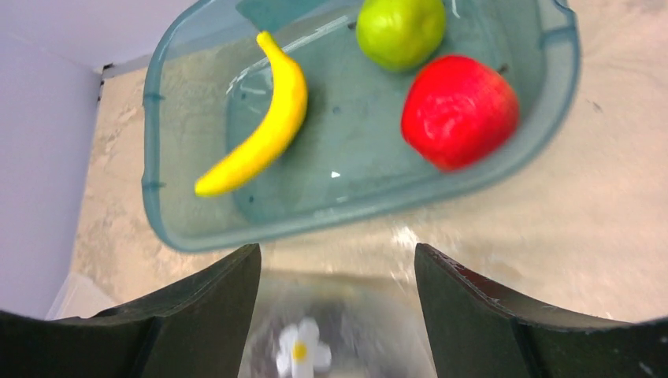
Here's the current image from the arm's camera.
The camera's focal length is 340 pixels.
- When painting this scene from back to front, would the red fruit near column 458, row 110 be painted after the yellow banana near column 277, row 126?
- Yes
- If I want to set a napkin beside the yellow banana near column 277, row 126 on the side facing the red fruit near column 458, row 110, which side of the yellow banana near column 277, row 126 is that in the image, right or left?
- Right
- In a mirrored copy of this image, which would be further left, the yellow banana near column 277, row 126 or the red fruit near column 458, row 110?
- The red fruit
